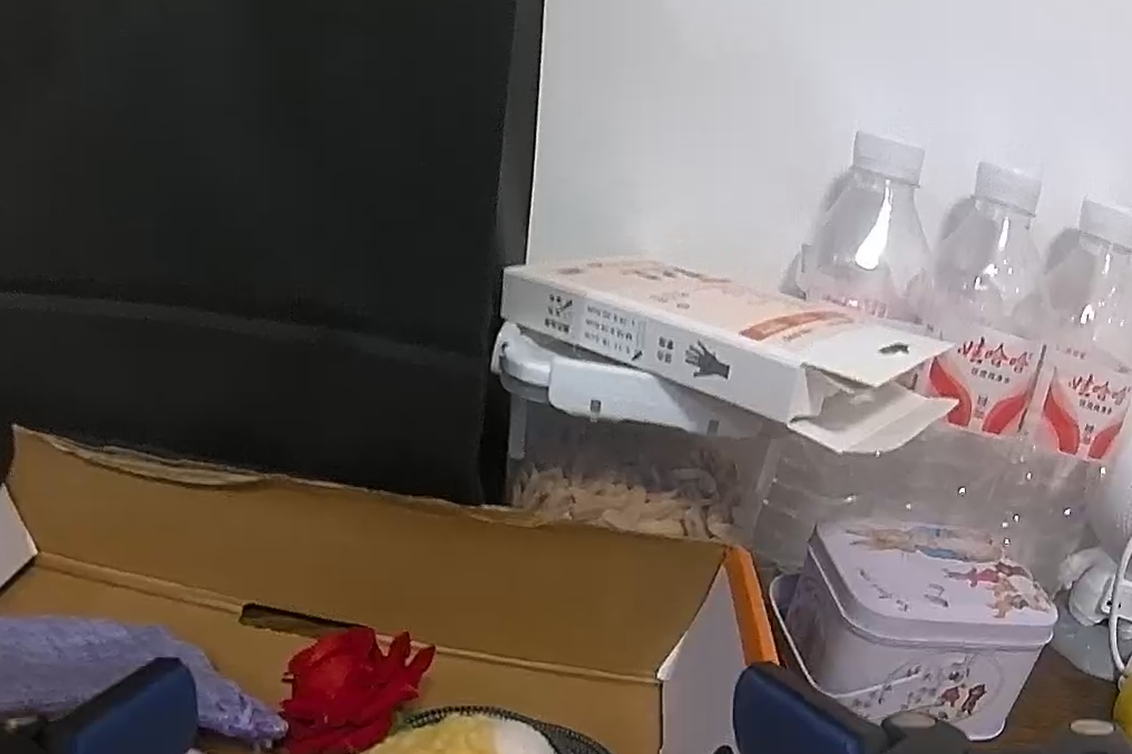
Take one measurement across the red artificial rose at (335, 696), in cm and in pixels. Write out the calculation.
Physical size ≈ 4.0 cm
Endpoints: (289, 690), (408, 706)
Size in pixels = √((408 − 289)² + (706 − 690)²) = 120 px
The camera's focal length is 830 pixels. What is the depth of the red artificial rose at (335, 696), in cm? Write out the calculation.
Depth = focal length × physical size ÷ size in pixels = 830 × 4.0 ÷ 120 = 27.7 cm
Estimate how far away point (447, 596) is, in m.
0.323
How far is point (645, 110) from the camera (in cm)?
35.0
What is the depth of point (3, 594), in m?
0.330
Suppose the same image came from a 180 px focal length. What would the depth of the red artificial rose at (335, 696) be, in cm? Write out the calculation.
Depth = focal length × physical size ÷ size in pixels = 180 × 4.0 ÷ 120 = 6.0 cm
